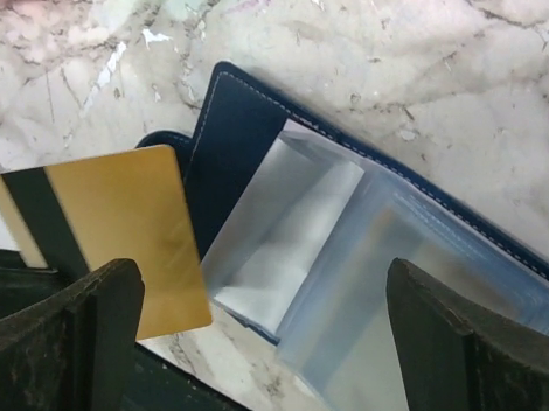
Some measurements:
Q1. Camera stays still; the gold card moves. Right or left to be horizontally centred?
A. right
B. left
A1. A

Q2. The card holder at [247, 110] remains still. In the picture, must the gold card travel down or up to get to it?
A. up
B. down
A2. A

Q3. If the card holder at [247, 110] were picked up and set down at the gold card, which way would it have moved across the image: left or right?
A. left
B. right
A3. A

